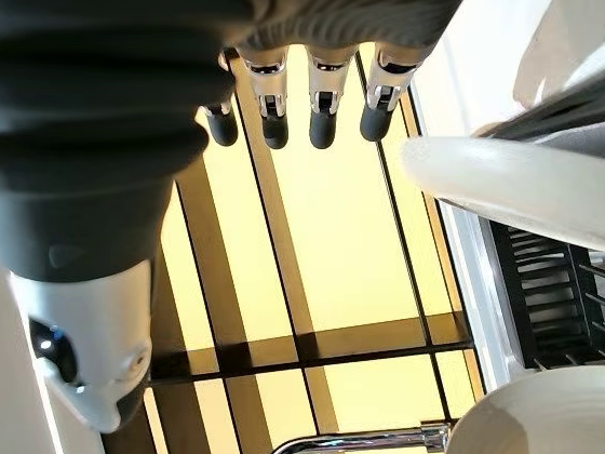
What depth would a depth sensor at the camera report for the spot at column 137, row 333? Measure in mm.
70 mm

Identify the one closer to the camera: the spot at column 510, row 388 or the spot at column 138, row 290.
the spot at column 138, row 290

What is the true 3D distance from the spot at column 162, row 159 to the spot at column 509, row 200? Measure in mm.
184 mm

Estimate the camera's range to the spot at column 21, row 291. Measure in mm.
58 mm

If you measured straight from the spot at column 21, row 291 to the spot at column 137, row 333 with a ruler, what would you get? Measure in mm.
23 mm

